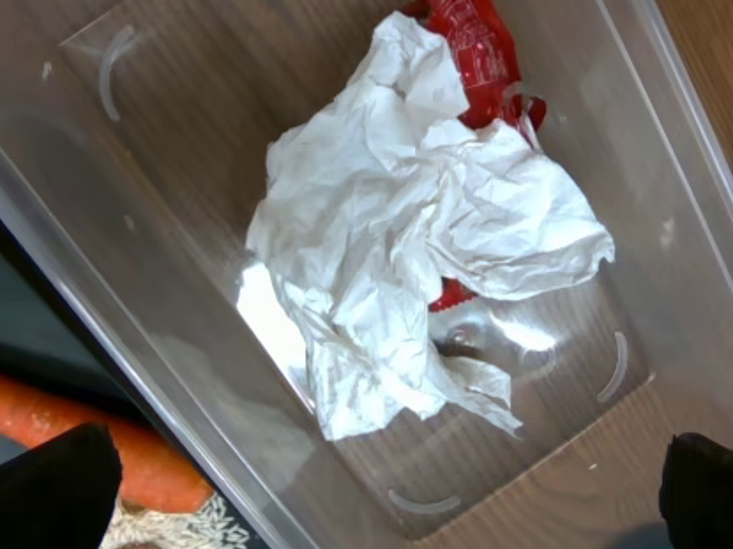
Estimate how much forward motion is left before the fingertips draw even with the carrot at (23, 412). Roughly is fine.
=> The carrot at (23, 412) is 4 inches ahead.
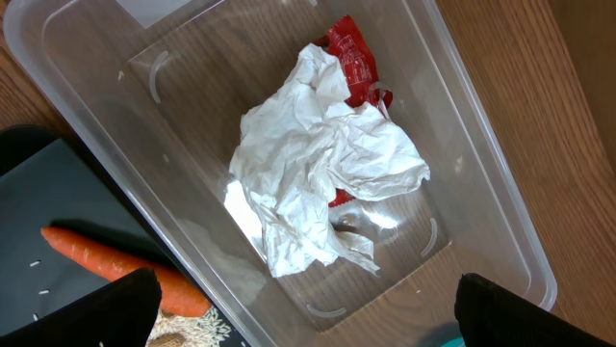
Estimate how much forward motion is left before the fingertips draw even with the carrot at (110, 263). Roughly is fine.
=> The carrot at (110, 263) is 4 inches ahead.
